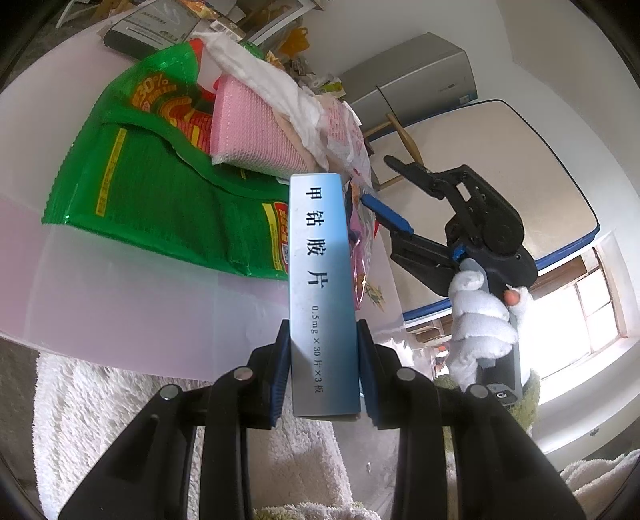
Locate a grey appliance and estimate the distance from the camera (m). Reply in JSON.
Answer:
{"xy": [420, 72], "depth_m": 1.377}

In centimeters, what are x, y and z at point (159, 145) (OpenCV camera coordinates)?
(-10.3, -8.0, 11.8)

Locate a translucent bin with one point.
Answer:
[119, 288]

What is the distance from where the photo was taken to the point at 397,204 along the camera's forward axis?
163.5 cm

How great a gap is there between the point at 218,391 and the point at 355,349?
64 mm

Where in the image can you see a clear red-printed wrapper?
(343, 132)

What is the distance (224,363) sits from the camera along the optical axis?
13.0cm

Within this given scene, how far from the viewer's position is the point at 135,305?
9.6 centimetres

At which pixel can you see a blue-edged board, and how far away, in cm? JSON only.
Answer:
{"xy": [499, 159], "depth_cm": 131.7}

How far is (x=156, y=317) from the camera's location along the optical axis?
0.344ft

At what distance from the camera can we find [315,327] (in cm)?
11.3

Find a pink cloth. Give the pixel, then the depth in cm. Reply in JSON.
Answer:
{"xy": [248, 128], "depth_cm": 15.5}

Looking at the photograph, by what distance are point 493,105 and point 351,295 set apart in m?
2.530

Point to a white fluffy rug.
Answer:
(100, 400)

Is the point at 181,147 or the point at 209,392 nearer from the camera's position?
the point at 209,392

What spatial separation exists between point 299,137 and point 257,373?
0.607 ft

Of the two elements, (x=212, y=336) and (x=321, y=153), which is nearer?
(x=212, y=336)

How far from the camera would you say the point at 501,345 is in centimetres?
14.1

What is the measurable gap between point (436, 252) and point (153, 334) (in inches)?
9.35

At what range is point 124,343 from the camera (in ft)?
0.273

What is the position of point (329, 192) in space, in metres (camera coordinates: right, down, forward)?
(0.005, -0.045, 0.137)

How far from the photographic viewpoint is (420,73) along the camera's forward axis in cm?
139.2

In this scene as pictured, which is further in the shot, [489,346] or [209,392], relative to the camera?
[489,346]
